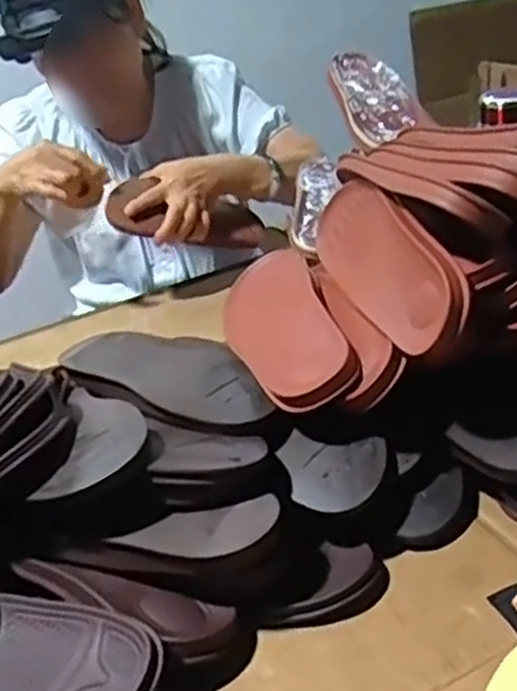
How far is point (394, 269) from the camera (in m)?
0.60
